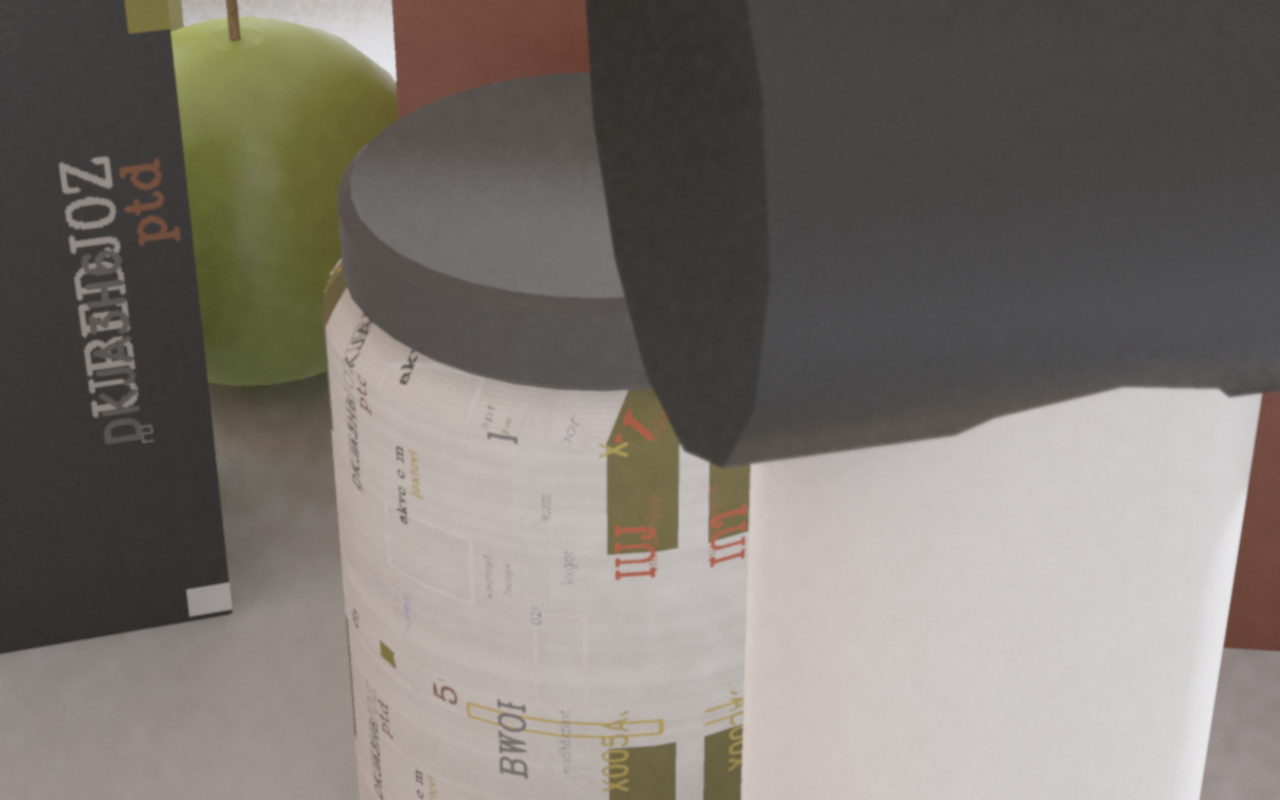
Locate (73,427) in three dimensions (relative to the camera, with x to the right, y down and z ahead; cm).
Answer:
(-10.2, 0.5, 45.1)

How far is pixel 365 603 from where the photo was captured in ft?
1.263

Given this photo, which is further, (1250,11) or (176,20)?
(176,20)

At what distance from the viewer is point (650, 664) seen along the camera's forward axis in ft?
1.201

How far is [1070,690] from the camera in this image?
0.231 m

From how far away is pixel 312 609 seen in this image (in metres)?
0.484

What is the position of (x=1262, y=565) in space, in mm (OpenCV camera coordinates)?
(116, 31, 463)

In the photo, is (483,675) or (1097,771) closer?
(1097,771)

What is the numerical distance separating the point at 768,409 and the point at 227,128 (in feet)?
1.072

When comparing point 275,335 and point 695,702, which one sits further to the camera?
point 275,335

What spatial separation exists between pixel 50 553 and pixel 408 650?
0.113 m

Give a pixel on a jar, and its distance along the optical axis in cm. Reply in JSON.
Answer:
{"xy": [519, 480], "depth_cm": 35.0}

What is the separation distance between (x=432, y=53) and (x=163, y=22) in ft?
0.149

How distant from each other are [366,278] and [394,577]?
0.047 meters

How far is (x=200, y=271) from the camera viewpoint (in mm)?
509

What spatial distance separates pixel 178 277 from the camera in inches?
17.38

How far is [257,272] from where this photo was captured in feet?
1.673

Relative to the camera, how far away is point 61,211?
429 mm
